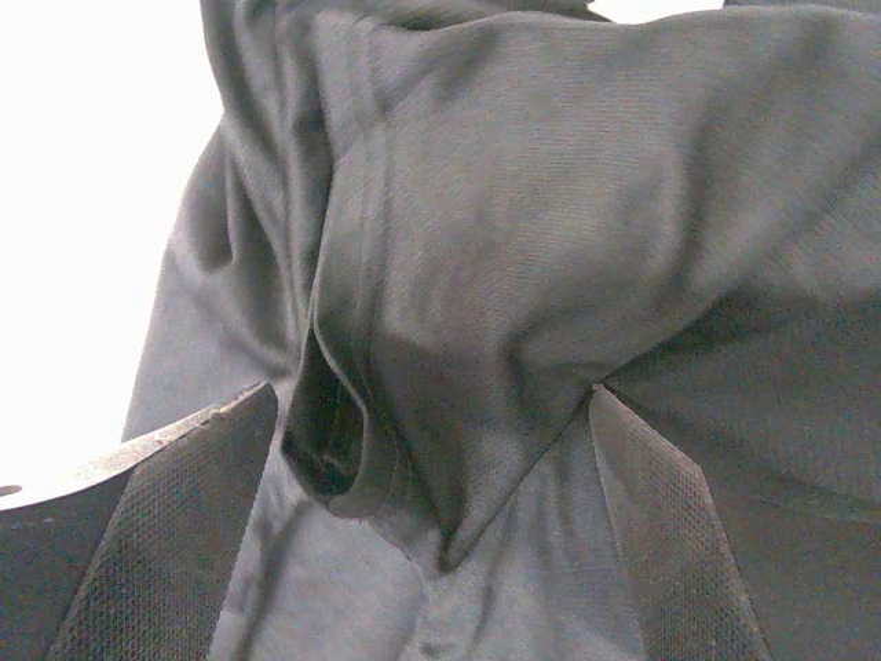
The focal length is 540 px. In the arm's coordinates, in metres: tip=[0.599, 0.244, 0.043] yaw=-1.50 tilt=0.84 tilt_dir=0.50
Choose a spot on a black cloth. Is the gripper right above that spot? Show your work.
Black cloth: at (463, 214)
Where the gripper would land: (431, 395)
Gap right in the image ≈ 0.014 m
Gap up in the image ≈ 0.048 m
Image right, in the arm's axes = (cos(yaw), sin(yaw)) = (cos(-1.50), sin(-1.50)) = (0.071, -0.997)
Image up, in the arm's axes = (-sin(yaw), cos(yaw)) = (0.997, 0.071)
Move = gap right · image right + gap up · image up = 0.014 · (0.071, -0.997) + 0.048 · (0.997, 0.071) = (0.049, -0.011) m
Target = tip + move = (0.599, 0.244) + (0.049, -0.011) = (0.648, 0.233) m
Distance to move = √(0.049² + (-0.011)²) = 0.050 m
Lined up (within 0.02 m)? 0.050 ≥ 0.02, so no
